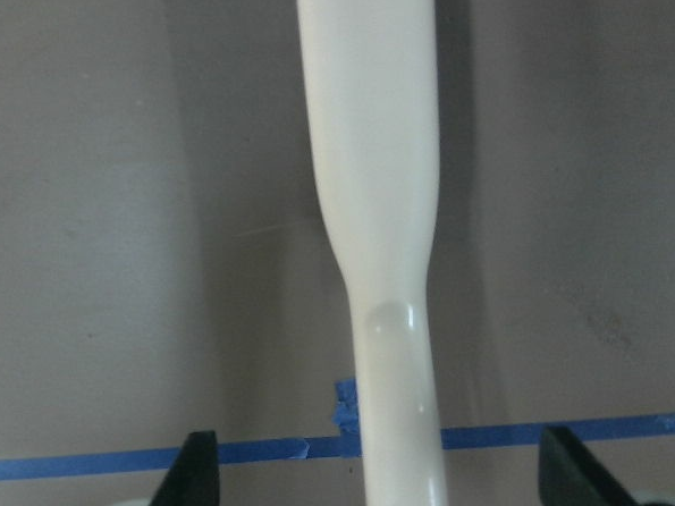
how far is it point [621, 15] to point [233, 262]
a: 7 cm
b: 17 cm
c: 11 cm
b
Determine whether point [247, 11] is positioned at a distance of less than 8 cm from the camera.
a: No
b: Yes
a
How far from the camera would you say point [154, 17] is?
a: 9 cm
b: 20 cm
b
